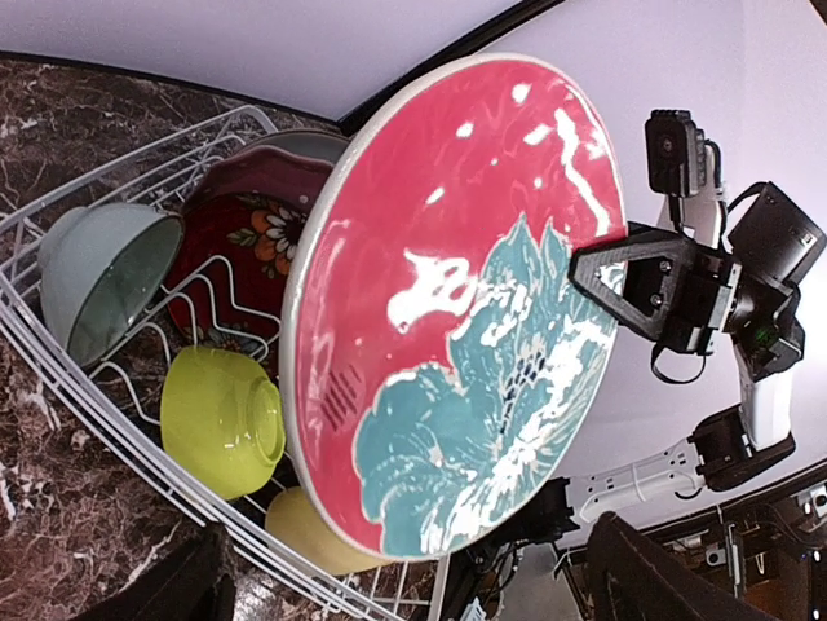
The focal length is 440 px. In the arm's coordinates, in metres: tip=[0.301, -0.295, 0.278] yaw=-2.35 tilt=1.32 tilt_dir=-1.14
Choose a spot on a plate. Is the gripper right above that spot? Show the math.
Plate: pixel (443, 349)
Spot straight below the gripper: (88, 554)
Offset right in the image ~ 0.032 m
Offset up in the image ~ 0.078 m
Image right, in the arm's axes = (cos(yaw), sin(yaw)) = (cos(-2.35), sin(-2.35)) = (-0.703, -0.711)
Image up, in the arm's axes = (-sin(yaw), cos(yaw)) = (0.711, -0.703)
Move = offset right * image right + offset up * image up = 0.032 * (-0.703, -0.711) + 0.078 * (0.711, -0.703) = (0.033, -0.078) m
Goal = tip + move = (0.301, -0.295) + (0.033, -0.078) = (0.334, -0.373) m
Distance to move = sqrt(0.033**2 + (-0.078)**2) = 0.085 m
Lined up (within 0.02 m)? 0.085 >= 0.02, so no
